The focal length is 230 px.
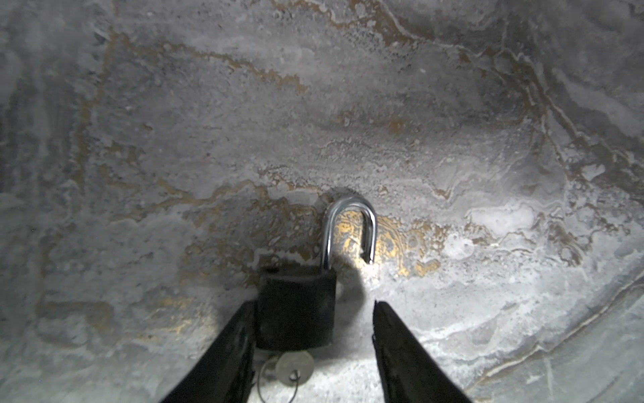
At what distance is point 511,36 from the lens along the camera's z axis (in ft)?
0.371

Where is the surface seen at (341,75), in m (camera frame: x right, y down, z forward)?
(0.011, -0.047, 0.099)

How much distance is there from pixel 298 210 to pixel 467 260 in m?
0.090

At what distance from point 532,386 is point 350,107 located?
6.84 inches

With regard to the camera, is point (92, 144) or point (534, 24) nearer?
point (92, 144)

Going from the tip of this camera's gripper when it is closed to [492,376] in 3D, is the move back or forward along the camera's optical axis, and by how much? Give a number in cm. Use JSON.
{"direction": "forward", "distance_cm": 2.7}

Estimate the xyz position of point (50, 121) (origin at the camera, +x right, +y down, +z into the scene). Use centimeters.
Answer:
(-9.7, -2.3, 8.2)

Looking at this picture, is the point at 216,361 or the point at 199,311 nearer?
the point at 216,361

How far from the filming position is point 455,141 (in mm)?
110

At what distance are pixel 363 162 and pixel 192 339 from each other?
10.2cm

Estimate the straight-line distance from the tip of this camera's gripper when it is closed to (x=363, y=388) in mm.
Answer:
47

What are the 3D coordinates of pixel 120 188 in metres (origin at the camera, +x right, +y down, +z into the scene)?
(-0.076, 0.000, 0.087)

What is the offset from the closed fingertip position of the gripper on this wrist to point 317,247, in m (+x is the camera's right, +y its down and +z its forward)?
(0.001, -0.026, 0.007)

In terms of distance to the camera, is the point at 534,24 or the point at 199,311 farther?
the point at 534,24

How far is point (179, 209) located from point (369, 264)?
0.280 ft

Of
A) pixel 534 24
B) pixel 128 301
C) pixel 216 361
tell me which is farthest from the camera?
pixel 534 24

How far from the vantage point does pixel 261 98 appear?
0.309 feet

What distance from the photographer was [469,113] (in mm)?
111

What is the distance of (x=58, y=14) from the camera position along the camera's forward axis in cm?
8.1

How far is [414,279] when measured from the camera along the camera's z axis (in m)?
0.110

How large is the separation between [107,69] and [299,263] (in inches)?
4.04

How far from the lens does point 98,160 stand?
0.280 feet

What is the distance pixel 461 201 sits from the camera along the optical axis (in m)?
0.113

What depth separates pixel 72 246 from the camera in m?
0.085

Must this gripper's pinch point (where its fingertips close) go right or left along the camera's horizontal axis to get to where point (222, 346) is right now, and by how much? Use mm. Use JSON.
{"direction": "left", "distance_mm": 30}

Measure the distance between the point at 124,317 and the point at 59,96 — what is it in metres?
0.082

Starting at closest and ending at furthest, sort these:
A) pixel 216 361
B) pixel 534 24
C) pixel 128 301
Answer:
pixel 216 361, pixel 128 301, pixel 534 24
